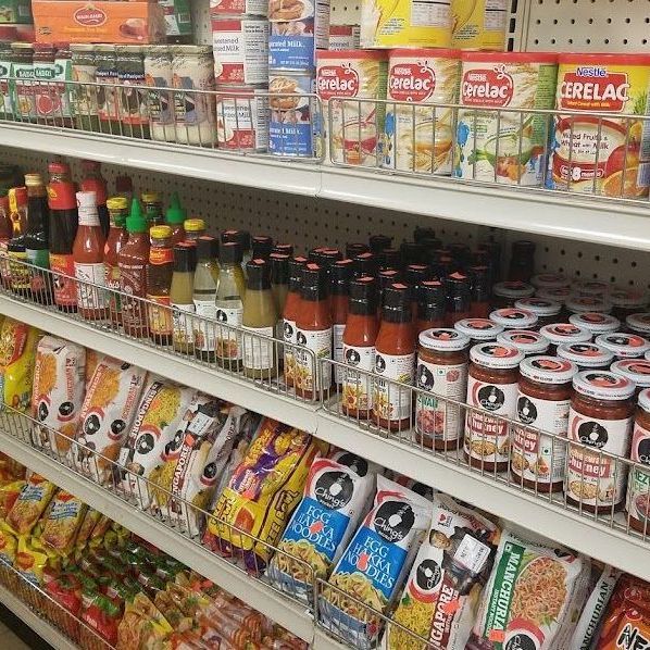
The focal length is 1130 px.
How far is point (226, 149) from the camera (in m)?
1.338
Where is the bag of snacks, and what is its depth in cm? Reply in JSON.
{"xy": [262, 492], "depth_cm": 144.1}
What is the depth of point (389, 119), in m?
1.168
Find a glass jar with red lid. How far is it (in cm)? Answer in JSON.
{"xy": [598, 438], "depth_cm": 109.8}
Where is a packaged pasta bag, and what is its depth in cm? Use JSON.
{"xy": [322, 522], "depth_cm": 137.5}
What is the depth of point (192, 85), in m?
1.379
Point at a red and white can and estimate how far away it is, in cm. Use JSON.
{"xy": [240, 50], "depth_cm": 130.9}
